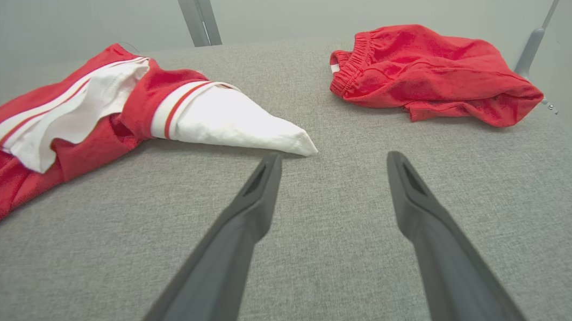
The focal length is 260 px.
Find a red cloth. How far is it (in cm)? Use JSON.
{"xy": [415, 69], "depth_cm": 24.4}
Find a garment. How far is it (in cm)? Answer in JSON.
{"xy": [76, 123], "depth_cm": 19.4}
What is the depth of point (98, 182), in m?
0.207
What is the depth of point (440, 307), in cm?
6.2
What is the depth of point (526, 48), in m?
0.811
